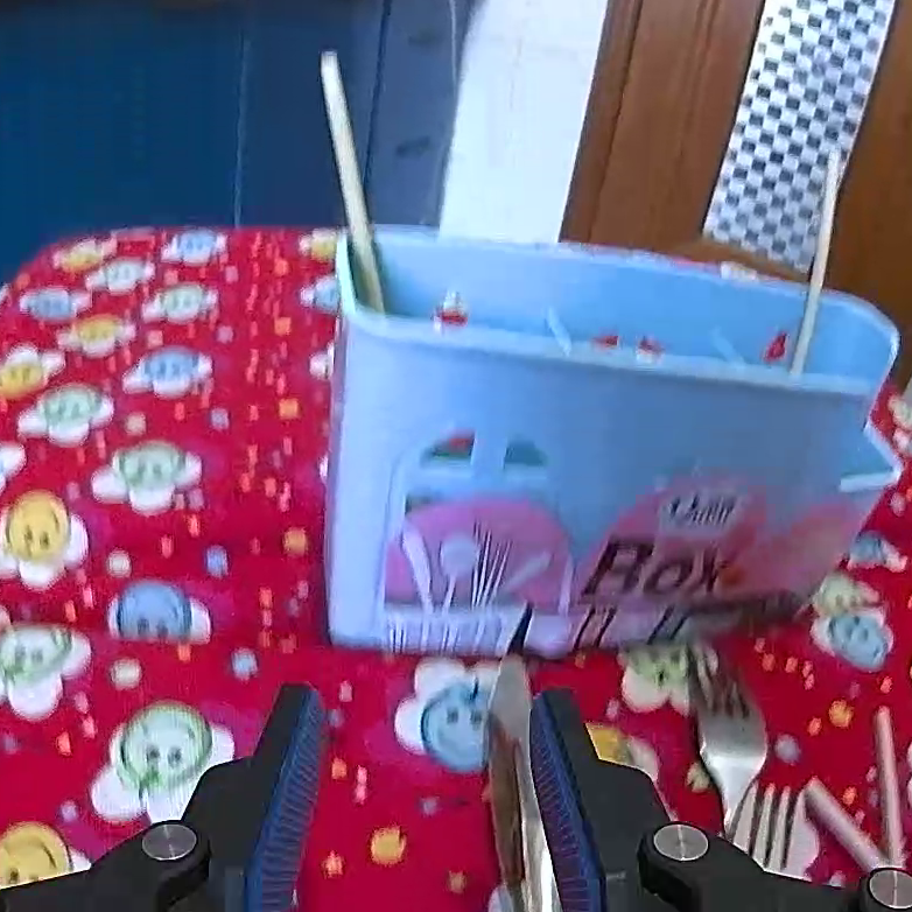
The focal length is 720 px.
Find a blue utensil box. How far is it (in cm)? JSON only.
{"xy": [588, 439], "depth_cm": 17.1}
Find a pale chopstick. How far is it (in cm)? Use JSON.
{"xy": [362, 248], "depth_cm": 18.4}
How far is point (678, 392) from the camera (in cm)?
16.3
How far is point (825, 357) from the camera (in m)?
0.234
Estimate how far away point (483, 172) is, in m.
1.503
